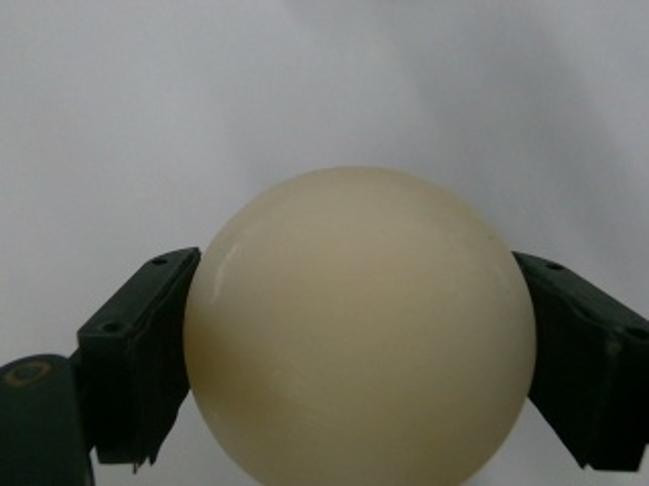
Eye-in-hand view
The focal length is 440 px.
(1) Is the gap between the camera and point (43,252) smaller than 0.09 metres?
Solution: No
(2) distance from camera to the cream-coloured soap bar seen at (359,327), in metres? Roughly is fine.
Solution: 0.07 metres.
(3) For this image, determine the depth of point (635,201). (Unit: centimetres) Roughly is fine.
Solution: The depth is 15 centimetres.
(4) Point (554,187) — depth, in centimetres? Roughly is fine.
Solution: 15 centimetres from the camera.
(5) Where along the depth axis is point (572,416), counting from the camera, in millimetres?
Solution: That's 76 millimetres.
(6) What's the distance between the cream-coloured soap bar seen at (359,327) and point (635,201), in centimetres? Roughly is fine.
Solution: My estimate is 13 centimetres.
